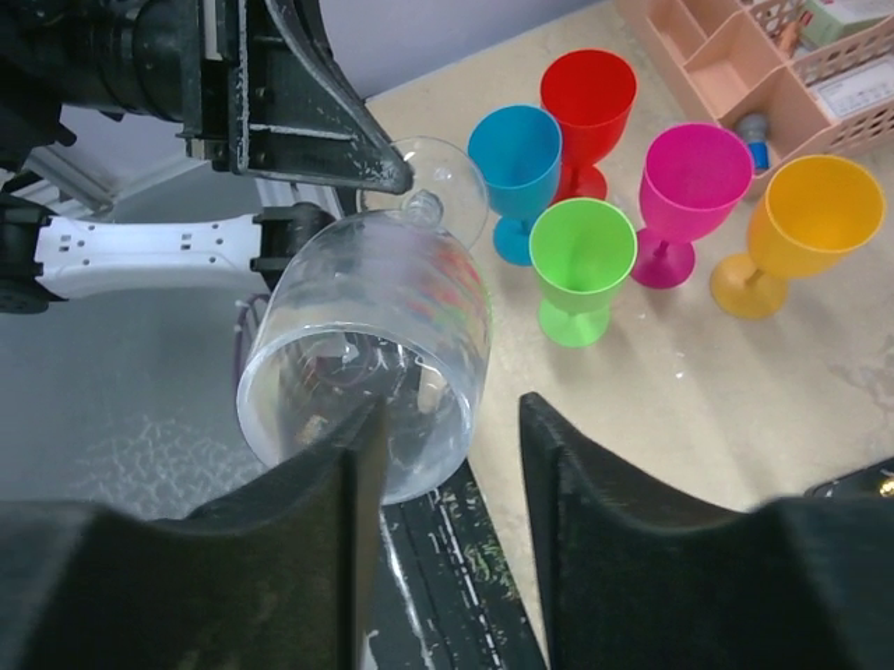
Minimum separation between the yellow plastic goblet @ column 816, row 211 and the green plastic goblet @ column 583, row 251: 94 mm
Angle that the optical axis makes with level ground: 70°
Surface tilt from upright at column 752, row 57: 2°
